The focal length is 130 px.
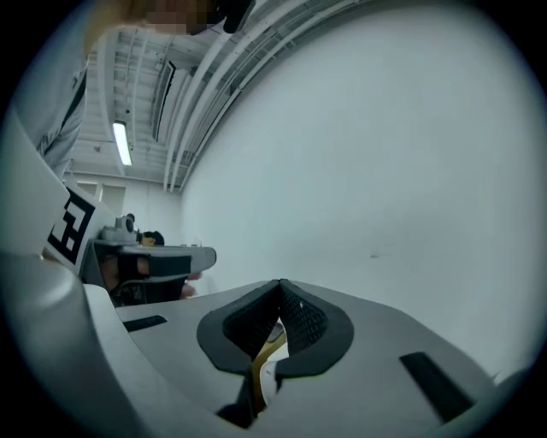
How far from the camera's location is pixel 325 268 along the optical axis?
409mm

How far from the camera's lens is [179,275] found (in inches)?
3.97

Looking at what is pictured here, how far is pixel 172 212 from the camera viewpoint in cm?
272.8

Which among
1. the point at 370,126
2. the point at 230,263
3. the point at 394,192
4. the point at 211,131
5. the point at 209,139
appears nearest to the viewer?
the point at 394,192

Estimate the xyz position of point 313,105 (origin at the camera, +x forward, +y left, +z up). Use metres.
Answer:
(0.481, -0.168, 0.528)

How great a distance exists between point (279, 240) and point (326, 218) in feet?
0.764

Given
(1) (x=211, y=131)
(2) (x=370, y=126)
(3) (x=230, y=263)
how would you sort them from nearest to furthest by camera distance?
(2) (x=370, y=126), (3) (x=230, y=263), (1) (x=211, y=131)

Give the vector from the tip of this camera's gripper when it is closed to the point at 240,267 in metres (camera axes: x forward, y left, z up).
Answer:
(0.659, 0.224, -0.256)

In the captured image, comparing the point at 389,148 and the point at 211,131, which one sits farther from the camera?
the point at 211,131

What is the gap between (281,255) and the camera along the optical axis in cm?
54.8

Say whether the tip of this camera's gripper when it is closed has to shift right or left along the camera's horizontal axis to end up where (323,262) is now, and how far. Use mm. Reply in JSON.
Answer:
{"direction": "right", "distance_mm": 165}

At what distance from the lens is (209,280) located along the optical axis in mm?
1151

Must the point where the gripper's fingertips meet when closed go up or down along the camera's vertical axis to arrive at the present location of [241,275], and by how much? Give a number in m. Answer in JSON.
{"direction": "down", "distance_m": 0.310}

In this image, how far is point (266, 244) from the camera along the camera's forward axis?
0.620 metres

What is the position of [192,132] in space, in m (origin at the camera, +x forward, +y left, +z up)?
(1.469, 1.226, 1.247)

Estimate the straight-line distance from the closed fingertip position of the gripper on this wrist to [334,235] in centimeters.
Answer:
35.1

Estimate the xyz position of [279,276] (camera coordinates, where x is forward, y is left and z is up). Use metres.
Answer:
(0.543, -0.011, -0.259)

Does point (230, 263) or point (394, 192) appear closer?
point (394, 192)

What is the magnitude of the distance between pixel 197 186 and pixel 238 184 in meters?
1.270

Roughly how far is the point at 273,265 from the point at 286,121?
0.743 meters

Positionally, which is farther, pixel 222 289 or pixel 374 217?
pixel 222 289

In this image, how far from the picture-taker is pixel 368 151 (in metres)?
0.331

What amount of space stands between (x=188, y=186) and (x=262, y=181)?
2.398 m

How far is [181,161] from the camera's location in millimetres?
2030

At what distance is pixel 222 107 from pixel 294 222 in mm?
1698

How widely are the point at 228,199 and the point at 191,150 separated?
1742mm

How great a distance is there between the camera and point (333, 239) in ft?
1.312
